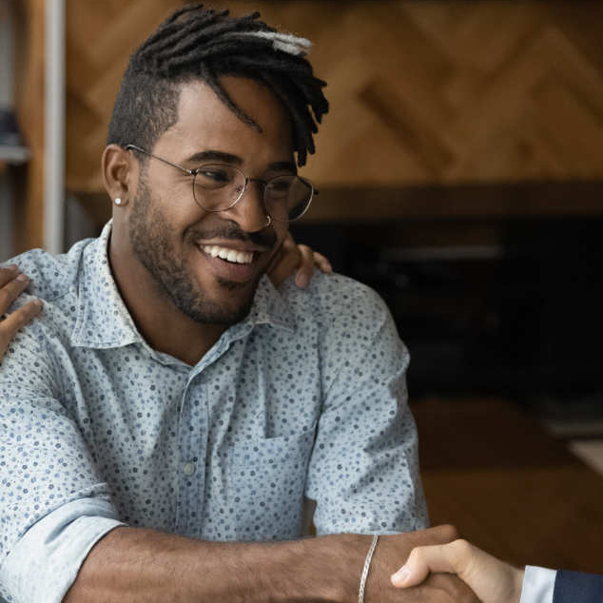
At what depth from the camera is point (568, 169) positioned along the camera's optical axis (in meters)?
4.63

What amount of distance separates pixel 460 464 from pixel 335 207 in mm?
1300

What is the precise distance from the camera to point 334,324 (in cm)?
166

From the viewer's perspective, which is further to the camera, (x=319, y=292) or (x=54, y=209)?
(x=54, y=209)

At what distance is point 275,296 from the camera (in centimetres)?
166

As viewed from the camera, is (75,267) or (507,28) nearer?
(75,267)

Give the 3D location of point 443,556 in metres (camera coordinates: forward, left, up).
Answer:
(1.39, -0.13, -0.23)

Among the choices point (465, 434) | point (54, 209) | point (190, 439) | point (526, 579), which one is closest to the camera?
point (526, 579)

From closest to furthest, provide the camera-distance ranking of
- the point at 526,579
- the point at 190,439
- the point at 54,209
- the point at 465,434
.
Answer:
the point at 526,579, the point at 190,439, the point at 465,434, the point at 54,209

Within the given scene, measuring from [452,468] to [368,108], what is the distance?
5.60 ft

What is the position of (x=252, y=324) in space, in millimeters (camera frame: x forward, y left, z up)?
(1610, 51, -24)

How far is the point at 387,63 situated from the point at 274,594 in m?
3.26

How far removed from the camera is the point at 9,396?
146 centimetres

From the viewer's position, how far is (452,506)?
276cm

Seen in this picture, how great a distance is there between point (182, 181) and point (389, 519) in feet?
1.32

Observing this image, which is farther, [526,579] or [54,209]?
[54,209]

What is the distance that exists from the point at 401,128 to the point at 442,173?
0.63ft

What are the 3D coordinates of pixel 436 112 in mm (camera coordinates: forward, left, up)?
(4497, -393, 551)

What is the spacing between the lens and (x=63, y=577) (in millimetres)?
1310

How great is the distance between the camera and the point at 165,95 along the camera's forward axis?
5.19 ft

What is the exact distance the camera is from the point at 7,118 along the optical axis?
161 inches

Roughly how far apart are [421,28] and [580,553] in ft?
7.42

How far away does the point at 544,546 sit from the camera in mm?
2568
